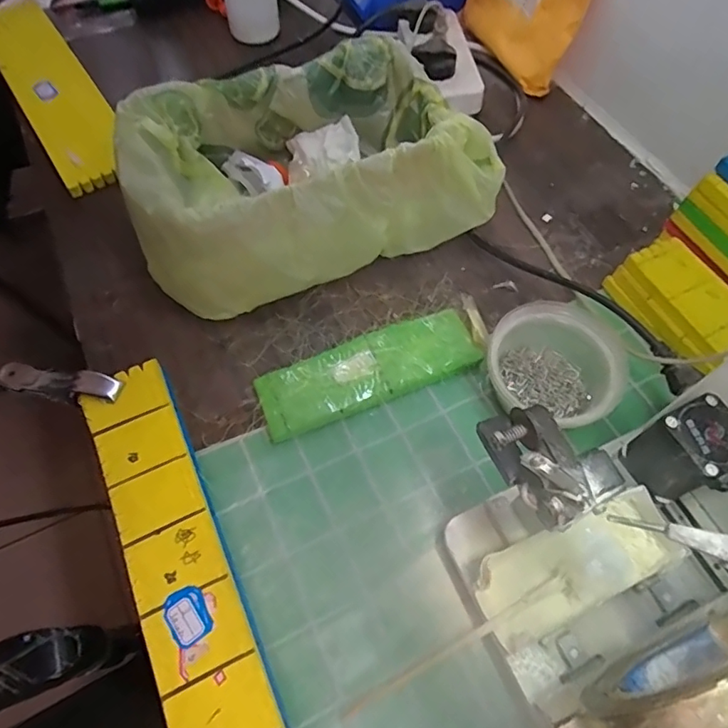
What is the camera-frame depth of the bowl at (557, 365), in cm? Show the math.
Opposite edges: (486, 366), (628, 366)
Real span parallel to the image plane ≈ 11.0 cm
Apparent span = 628 − 486 = 142 px
Focal length ≈ 520 px
Depth = focal length × real span ÷ apparent span = 520 × 11.0 ÷ 142 = 40.3 cm
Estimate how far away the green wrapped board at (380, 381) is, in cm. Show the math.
Opposite edges: (263, 415), (470, 331)
Real span parallel to the image plane ≈ 18.2 cm
Apparent span = √((470 − 263)² + (415 − 331)²) = 223 px
Depth = focal length × real span ÷ apparent span = 520 × 18.2 ÷ 223 = 42.4 cm
